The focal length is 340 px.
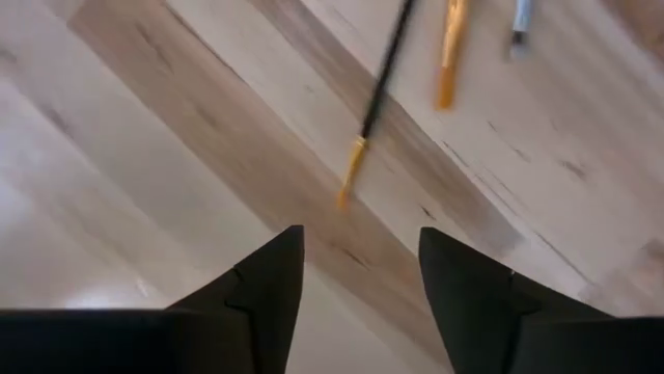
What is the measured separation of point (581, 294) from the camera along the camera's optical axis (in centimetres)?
16.2

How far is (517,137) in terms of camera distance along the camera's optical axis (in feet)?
0.503

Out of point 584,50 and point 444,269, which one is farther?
point 584,50

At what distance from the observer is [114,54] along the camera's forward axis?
0.538 feet

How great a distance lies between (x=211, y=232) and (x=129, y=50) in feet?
0.322

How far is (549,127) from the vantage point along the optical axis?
5.95 inches

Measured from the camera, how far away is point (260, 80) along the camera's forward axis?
0.524 ft

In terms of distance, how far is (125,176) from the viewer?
174 millimetres

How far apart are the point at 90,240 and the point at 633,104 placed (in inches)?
10.83

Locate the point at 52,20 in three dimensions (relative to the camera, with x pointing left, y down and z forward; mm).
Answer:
(139, -84, 164)

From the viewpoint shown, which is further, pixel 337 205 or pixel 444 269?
pixel 337 205

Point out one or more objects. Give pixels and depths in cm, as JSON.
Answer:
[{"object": "orange ferrule", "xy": [356, 159], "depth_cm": 16.1}]

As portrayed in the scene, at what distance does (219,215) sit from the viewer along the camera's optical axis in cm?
17.3

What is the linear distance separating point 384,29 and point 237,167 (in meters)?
0.095

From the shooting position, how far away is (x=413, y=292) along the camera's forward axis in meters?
0.170

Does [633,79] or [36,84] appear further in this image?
[36,84]

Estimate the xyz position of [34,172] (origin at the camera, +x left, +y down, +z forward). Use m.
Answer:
(0.161, -0.009, 0.178)

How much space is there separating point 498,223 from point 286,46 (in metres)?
0.131
